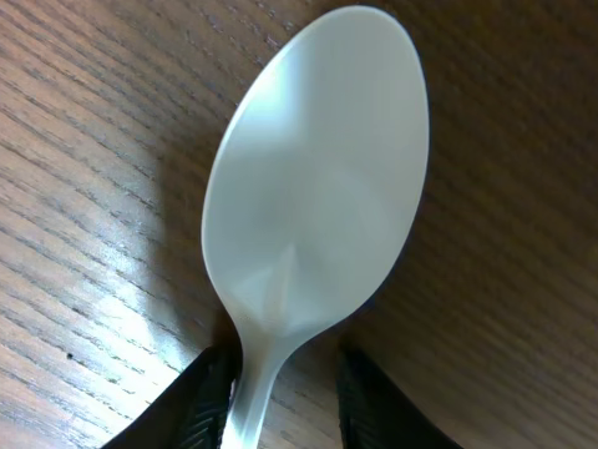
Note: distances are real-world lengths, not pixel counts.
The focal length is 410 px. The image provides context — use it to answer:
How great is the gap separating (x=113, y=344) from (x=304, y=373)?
4.6cm

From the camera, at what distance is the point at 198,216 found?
85mm

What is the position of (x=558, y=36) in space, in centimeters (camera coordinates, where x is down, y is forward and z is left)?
(-3.5, 7.7, -4.8)

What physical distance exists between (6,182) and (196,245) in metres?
0.041

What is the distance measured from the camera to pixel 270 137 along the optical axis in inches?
2.76

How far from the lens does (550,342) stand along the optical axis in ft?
0.320

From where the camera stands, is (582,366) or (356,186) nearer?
(356,186)

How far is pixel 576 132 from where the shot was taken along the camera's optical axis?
0.083m

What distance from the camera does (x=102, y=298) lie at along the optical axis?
90 millimetres

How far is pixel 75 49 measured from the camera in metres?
0.074

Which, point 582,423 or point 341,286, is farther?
point 582,423

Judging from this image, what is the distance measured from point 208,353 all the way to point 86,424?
44 mm

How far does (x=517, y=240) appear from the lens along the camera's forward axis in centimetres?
8.9

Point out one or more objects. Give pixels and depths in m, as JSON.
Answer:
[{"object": "white plastic spoon", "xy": [313, 212], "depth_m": 0.076}]

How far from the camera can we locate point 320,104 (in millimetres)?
69

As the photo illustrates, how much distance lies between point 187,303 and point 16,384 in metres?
0.050

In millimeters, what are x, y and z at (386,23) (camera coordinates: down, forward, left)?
(-32, 65, -14)
